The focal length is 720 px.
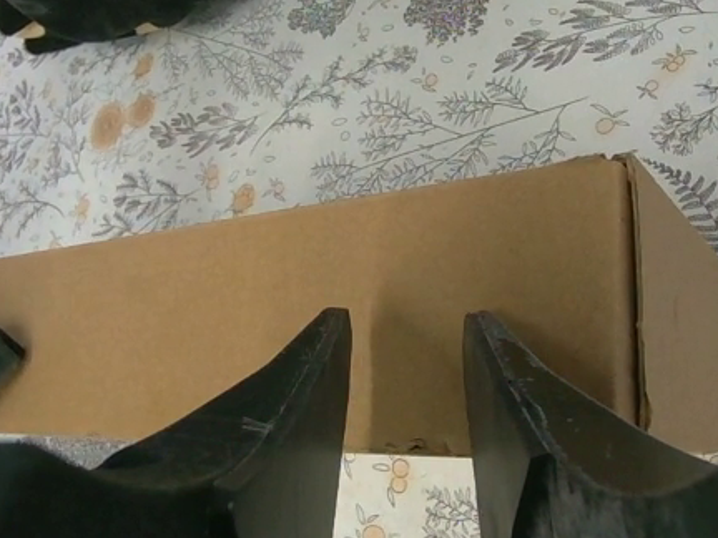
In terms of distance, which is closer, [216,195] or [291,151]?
[291,151]

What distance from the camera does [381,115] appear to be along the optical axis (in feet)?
1.359

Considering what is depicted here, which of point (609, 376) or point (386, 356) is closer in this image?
point (609, 376)

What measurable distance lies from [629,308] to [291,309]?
8.1 centimetres

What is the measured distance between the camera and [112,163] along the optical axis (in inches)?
21.87

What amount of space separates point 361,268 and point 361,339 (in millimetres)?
17

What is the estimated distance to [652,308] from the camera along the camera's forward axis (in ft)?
0.474

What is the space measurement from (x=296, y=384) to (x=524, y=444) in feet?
0.116

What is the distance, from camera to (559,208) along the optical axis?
0.146 m

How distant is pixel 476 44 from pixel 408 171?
0.260 feet

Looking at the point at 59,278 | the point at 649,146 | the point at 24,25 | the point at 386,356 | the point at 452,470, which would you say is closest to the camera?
the point at 386,356

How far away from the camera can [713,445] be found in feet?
0.627

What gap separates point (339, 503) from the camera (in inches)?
14.90

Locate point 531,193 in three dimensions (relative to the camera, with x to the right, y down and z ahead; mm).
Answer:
(37, -16, 151)

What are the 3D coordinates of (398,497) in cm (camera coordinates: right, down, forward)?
(2.0, 11.3, 36.0)

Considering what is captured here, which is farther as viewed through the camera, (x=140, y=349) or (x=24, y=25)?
(x=24, y=25)

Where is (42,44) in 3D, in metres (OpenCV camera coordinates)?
(-0.273, -0.195, 0.633)

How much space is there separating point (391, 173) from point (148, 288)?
213mm

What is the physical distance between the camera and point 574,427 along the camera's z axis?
0.087 m

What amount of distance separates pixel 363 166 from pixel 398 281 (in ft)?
0.849

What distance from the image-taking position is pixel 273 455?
0.079 m

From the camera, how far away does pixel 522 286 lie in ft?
0.478

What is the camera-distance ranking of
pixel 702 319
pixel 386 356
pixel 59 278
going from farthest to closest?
pixel 59 278, pixel 702 319, pixel 386 356
